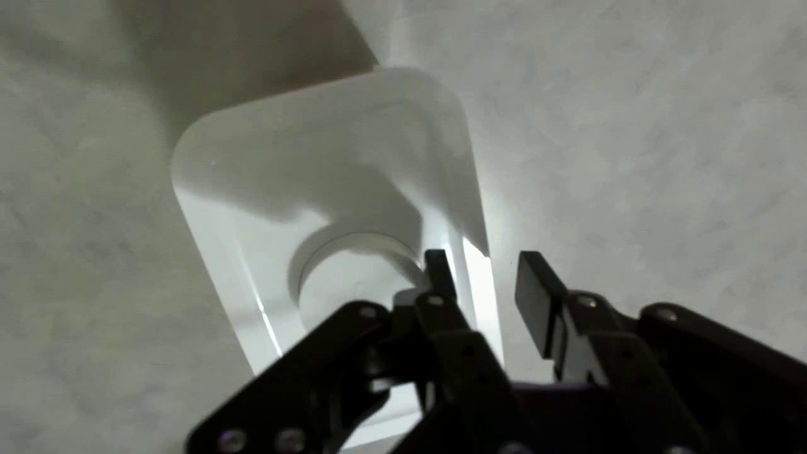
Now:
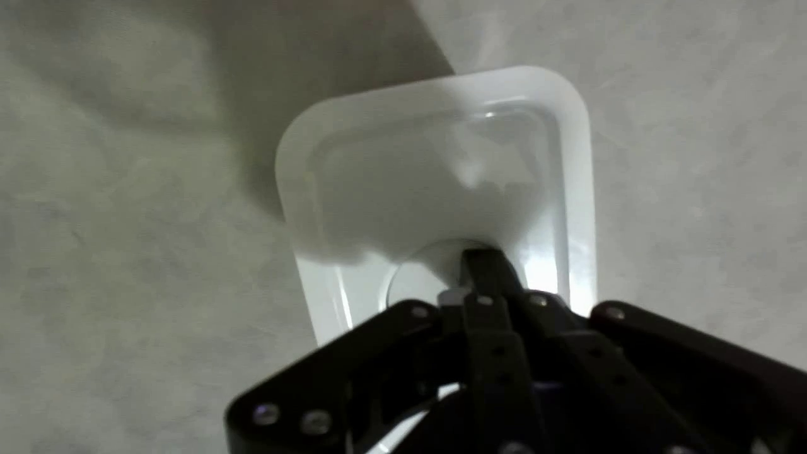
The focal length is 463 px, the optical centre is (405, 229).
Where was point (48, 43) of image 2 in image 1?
out of view
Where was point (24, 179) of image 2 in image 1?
out of view
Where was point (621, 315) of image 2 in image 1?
on the gripper
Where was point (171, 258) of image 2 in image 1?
[120, 242]
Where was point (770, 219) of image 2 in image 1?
[686, 214]
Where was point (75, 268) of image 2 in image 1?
[18, 250]
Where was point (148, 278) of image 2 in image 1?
[96, 261]
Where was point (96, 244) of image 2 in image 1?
[39, 227]
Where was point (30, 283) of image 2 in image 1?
out of view
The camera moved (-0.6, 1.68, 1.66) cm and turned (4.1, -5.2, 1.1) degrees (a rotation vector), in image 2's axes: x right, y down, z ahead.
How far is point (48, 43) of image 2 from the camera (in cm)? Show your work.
In image 1: out of view, so can't triangulate
Depth ~ 29.1 cm
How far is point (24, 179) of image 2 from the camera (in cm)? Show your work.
In image 1: out of view, so can't triangulate
Depth ~ 31.8 cm
